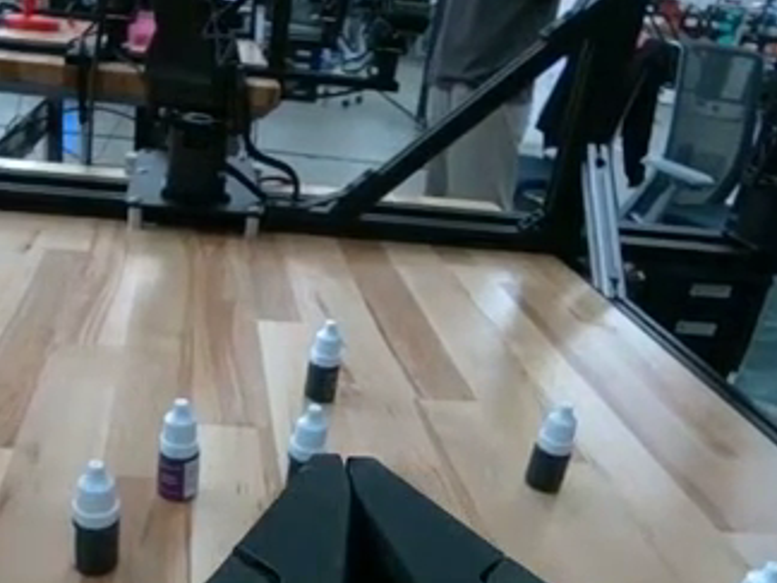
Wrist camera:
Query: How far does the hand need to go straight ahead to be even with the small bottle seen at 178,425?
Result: approx. 22.5 centimeters
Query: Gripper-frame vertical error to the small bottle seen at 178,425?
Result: down by 9.1 centimeters
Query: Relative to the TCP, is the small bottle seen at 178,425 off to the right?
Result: no
